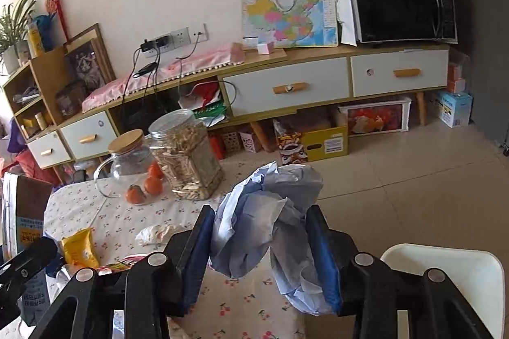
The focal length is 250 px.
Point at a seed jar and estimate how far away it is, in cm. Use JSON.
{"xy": [186, 161], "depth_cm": 40.4}
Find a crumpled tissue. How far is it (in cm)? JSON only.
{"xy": [154, 235], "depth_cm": 35.3}
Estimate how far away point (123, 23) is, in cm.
100.3
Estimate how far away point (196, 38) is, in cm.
107.0
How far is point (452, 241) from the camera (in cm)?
52.6
